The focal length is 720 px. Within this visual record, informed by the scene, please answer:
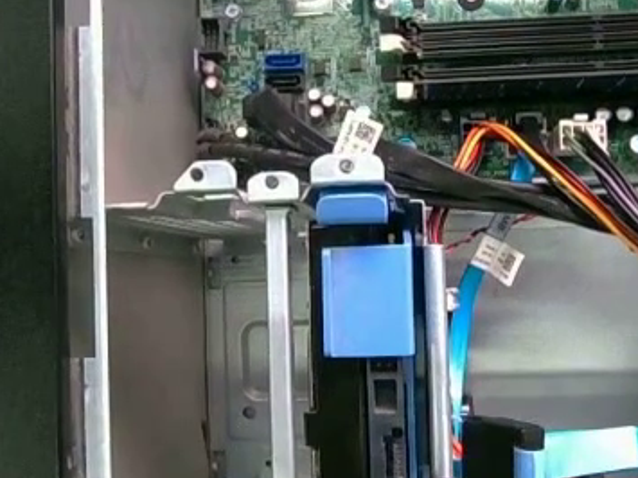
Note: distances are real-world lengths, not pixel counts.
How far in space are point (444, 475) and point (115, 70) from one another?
154 millimetres

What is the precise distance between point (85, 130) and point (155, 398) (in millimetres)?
119

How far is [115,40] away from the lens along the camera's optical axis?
0.745 feet

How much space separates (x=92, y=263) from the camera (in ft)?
0.542

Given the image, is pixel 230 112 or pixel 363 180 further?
pixel 230 112

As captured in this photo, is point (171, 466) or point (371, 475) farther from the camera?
point (171, 466)

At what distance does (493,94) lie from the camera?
11.37 inches

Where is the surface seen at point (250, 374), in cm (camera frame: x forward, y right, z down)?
(32.4, -3.0, 6.1)

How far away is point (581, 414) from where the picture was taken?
12.12 inches

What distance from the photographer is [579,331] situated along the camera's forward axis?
310mm

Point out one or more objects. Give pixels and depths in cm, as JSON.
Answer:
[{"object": "disk", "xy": [372, 351], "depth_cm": 16.5}, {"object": "metal drive cage", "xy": [196, 198], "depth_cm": 18.5}]

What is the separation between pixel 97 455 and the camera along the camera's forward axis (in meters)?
0.163

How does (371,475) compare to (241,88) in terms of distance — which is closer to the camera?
(371,475)

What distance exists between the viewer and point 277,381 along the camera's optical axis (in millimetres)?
172

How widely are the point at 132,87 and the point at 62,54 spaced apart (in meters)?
0.075

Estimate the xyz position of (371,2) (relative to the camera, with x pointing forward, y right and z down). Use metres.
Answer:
(0.311, 0.023, -0.103)

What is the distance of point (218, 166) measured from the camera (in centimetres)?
17.3
